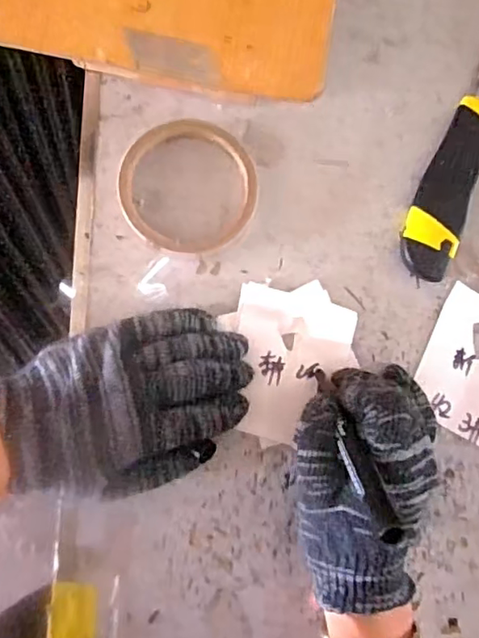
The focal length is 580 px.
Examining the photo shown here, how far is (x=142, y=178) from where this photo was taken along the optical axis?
39.1cm

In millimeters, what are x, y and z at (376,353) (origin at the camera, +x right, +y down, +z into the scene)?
(96, 23, 400)

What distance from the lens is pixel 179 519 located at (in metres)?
0.382

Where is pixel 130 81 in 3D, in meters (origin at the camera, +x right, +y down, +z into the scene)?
(-0.075, -0.166, 0.391)

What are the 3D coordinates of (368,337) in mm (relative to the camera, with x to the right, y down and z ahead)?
(91, 12, 400)

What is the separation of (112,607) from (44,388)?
146mm

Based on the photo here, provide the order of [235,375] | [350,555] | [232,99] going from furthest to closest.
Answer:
[232,99] > [235,375] > [350,555]

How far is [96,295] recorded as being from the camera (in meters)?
0.387

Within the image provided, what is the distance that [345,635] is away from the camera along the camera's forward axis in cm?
33.9

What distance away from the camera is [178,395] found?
342 millimetres

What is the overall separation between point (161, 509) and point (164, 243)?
17.0 cm

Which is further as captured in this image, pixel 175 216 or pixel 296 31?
pixel 175 216

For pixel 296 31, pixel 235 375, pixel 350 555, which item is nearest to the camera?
pixel 296 31

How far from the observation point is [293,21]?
0.946ft

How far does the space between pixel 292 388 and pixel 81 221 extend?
182mm

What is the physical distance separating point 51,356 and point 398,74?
1.005 feet

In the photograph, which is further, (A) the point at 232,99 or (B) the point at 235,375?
(A) the point at 232,99

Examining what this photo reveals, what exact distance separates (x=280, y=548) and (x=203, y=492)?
63 millimetres

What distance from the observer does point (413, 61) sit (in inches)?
15.71

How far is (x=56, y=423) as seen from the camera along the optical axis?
33.7 cm

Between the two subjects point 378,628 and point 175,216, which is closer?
point 378,628

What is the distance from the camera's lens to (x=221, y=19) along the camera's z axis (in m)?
0.287

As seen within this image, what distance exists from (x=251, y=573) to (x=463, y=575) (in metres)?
0.143
